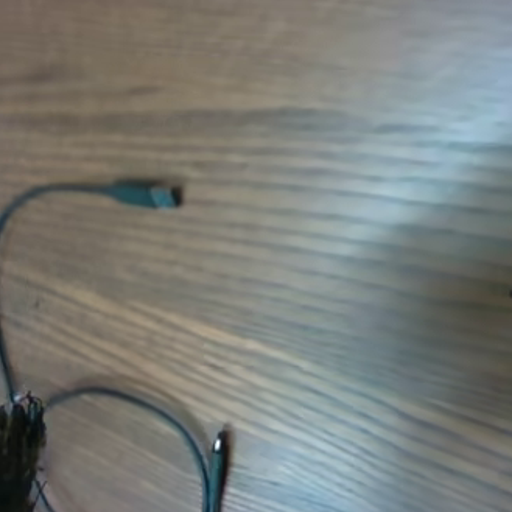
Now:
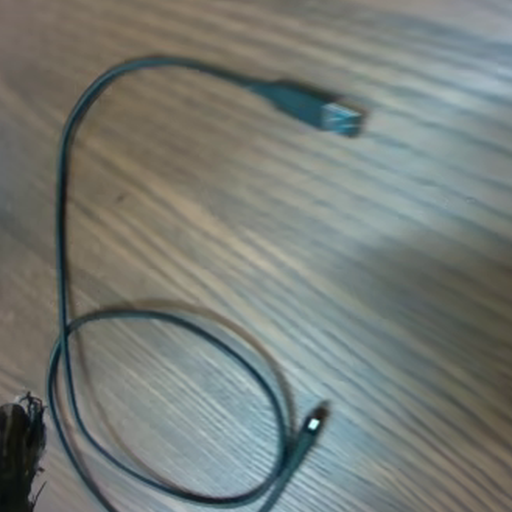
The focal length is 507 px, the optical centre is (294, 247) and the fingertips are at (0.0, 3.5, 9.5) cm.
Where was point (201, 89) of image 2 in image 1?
[70, 203]
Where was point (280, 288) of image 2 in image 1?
[166, 339]
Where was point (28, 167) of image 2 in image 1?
out of view
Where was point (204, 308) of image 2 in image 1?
[118, 375]
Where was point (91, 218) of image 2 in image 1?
[20, 327]
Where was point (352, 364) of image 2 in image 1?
[236, 385]
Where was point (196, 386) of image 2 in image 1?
[129, 443]
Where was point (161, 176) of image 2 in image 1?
[60, 277]
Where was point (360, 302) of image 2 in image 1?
[224, 332]
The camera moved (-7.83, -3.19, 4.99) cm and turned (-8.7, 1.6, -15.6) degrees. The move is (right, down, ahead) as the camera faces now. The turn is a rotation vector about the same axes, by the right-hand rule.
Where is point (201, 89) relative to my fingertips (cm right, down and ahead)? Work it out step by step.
Match in image 1: (70, 203)
Lens distortion: small
With the camera's turn undone = (70, 203) rotated by (8.7, -1.6, 15.6) degrees = (77, 59)
Disparity in x = 77 - 201 = -124 px
Pixels from centre = 77 - 294 = -217 px
Depth = (focal length * move right - pixels from centre * move ahead) / disparity = (507 * (-7.83) - (-217) * 4.99) / (-124) = (-3969.81 - (-1082.83)) / (-124) = -2886.98 / (-124) = 23.3 cm
Right of the camera = (x - centre x) * depth / focal length = (201 - 294) * 23.3 / 507 = -4.3 cm
Down from the camera = (y - centre y) * depth / focal length = (89 - 247) * 23.3 / 507 = -7.3 cm
Offset = (right, down, depth) - fingertips = (-4.3, -7.3, 23.3) - (0.0, 3.5, 9.5) = (-4.3, -10.8, 13.8) cm
Would closing now pinch that exact spot? no
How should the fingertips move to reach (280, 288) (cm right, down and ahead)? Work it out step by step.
Match in image 1: (166, 339)
Lens distortion: small
With the camera's turn undone = (166, 339) rotated by (8.7, -1.6, 15.6) degrees = (143, 223)
Disparity in x = 143 - 280 = -137 px
Pixels from centre = 143 - 294 = -151 px
Depth = (focal length * move right - pixels from centre * move ahead) / disparity = (507 * (-7.83) - (-151) * 4.99) / (-137) = (-3969.81 - (-753.49)) / (-137) = -3216.32 / (-137) = 23.5 cm
Right of the camera = (x - centre x) * depth / focal length = (280 - 294) * 23.5 / 507 = -0.6 cm
Down from the camera = (y - centre y) * depth / focal length = (288 - 247) * 23.5 / 507 = 1.9 cm
Offset = (right, down, depth) - fingertips = (-0.6, 1.9, 23.5) - (0.0, 3.5, 9.5) = (-0.6, -1.6, 14.0) cm
Would closing now pinch that exact spot? no
